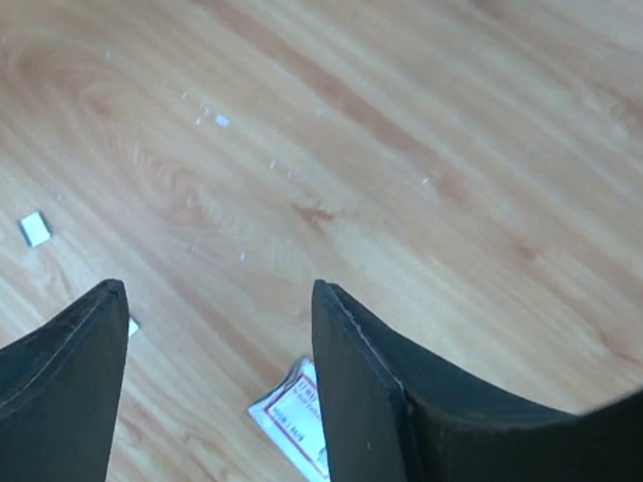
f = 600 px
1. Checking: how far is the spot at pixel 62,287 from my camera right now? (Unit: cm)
The depth is 30.1 centimetres.
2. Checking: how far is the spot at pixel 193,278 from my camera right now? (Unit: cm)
The depth is 31.0 centimetres.
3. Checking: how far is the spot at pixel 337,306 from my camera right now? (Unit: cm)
The depth is 12.2 centimetres.
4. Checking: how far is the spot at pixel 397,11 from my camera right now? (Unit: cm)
The depth is 35.8 centimetres.
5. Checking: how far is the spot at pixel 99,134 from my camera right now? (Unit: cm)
The depth is 32.2 centimetres.
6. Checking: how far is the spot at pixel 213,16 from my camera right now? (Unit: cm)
The depth is 34.6 centimetres.
